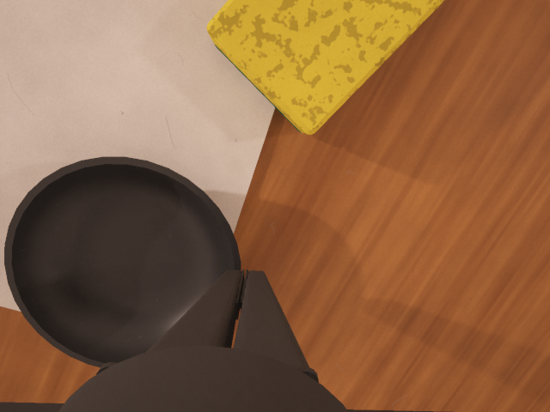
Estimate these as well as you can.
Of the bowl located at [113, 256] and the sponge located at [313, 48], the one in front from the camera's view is the sponge.
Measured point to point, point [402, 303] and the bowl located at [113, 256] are 6 inches apart.
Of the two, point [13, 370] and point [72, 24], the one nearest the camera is point [72, 24].
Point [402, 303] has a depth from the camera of 7 inches.
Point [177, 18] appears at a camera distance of 6 inches.
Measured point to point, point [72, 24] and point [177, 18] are 2 inches apart.
